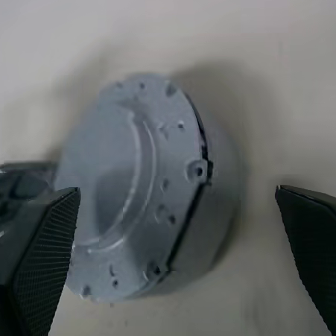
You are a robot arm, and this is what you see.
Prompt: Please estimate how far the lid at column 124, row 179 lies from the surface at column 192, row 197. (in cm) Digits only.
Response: 2.9

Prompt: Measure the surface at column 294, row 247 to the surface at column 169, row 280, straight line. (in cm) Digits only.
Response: 4.0

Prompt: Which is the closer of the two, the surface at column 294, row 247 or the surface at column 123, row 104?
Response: surface at column 294, row 247

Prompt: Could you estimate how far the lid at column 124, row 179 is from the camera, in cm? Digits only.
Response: 10.7

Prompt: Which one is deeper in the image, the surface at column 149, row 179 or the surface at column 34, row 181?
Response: surface at column 34, row 181

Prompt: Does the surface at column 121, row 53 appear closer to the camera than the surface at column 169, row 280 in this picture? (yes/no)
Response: No

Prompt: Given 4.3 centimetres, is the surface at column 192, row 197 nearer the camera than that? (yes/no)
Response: No

